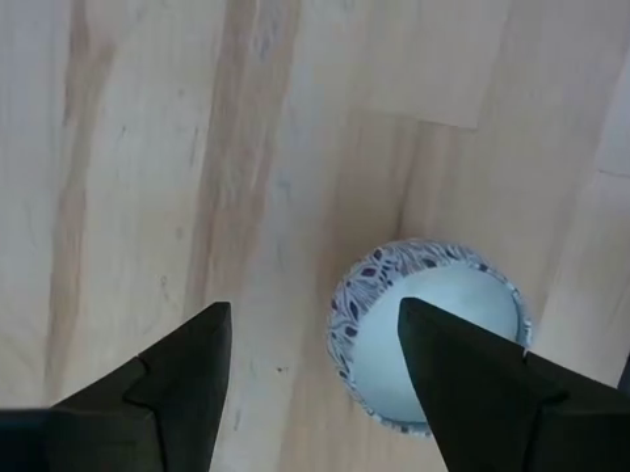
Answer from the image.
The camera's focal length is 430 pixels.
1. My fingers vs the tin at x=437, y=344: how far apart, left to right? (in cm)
right 2.3 cm
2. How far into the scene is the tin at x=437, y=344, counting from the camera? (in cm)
8.5 cm
